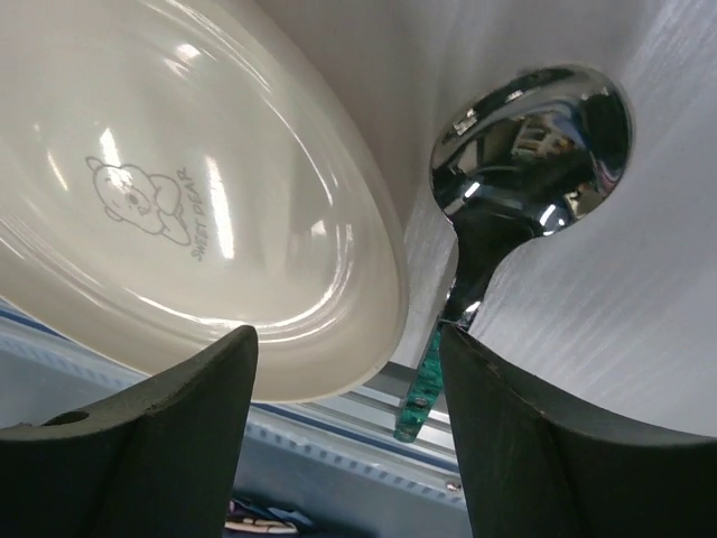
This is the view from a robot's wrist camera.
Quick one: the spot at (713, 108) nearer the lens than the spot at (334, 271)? Yep.
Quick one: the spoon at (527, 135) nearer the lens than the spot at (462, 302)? Yep.
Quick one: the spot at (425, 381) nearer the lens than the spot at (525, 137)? Nope.
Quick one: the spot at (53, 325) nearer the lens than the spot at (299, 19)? Nope.
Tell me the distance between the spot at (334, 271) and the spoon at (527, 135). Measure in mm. 88 millimetres.
